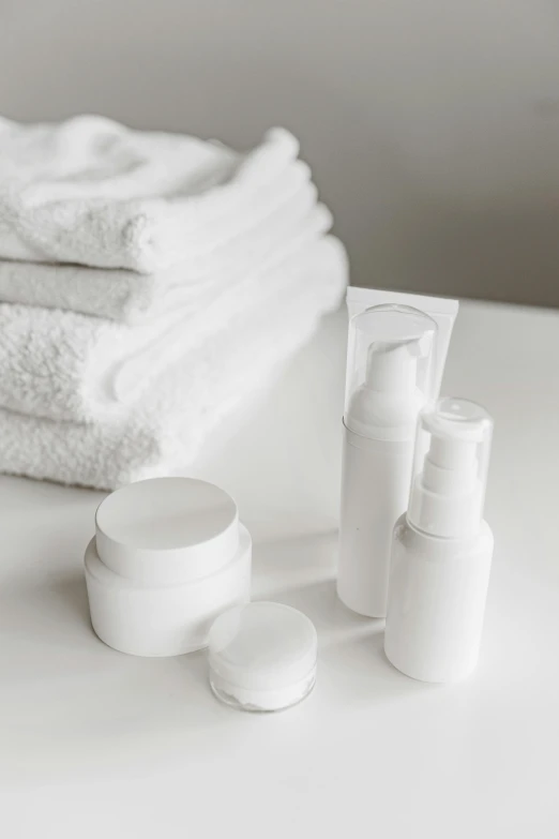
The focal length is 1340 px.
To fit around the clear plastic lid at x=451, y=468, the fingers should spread 2.8cm.
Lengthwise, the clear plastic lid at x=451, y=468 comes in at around 5.3cm.
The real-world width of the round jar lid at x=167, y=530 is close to 5.8cm.
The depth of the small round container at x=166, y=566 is 54.0cm.
